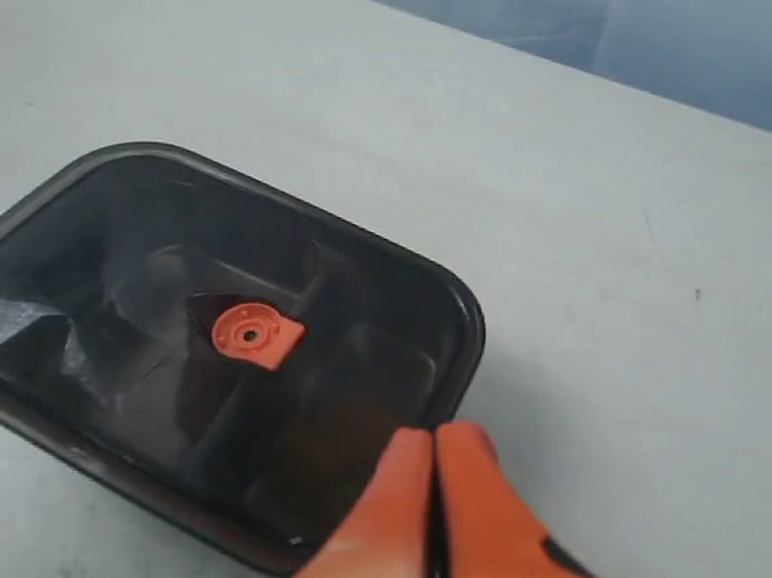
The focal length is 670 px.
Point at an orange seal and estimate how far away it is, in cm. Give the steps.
Pixel: (251, 333)
Endpoints: (220, 315), (287, 353)
Size in the image = sqrt((287 - 220)^2 + (353 - 315)^2) = 77 px
True size ≈ 3.7 cm
Distance from the camera = focal length * true size / size in the image = 670 * 3.7 / 77 = 32.2 cm
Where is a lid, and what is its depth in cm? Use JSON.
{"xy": [219, 346], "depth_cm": 30.6}
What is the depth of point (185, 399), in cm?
34.2
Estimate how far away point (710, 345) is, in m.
0.394
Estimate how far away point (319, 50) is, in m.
0.518
